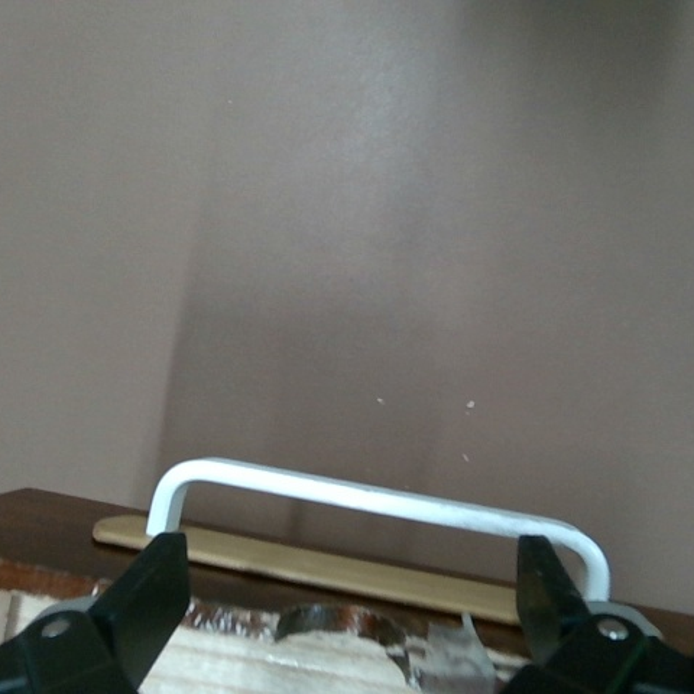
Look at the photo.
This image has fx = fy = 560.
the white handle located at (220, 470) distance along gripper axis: 0.04 meters
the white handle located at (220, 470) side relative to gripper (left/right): left
